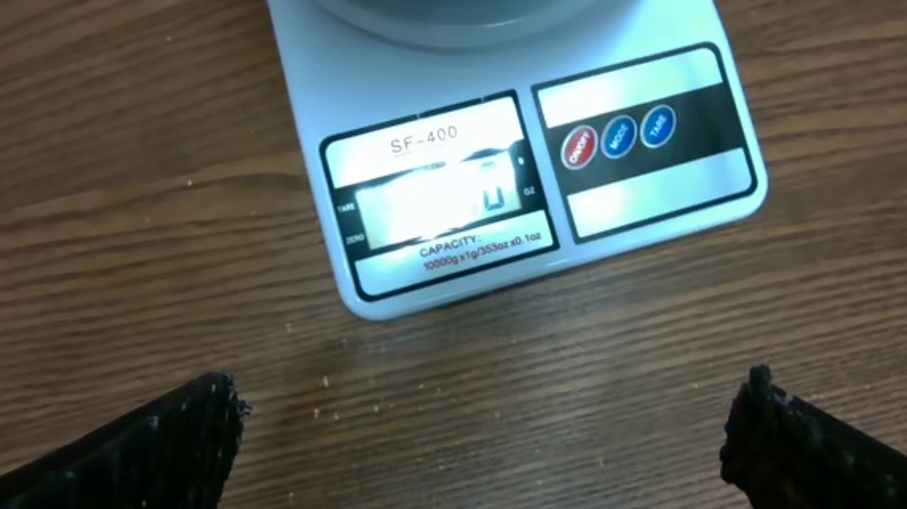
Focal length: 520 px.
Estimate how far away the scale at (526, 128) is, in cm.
18.1
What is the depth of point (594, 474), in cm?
17.5
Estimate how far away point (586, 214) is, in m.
0.17
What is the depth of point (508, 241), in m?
0.17
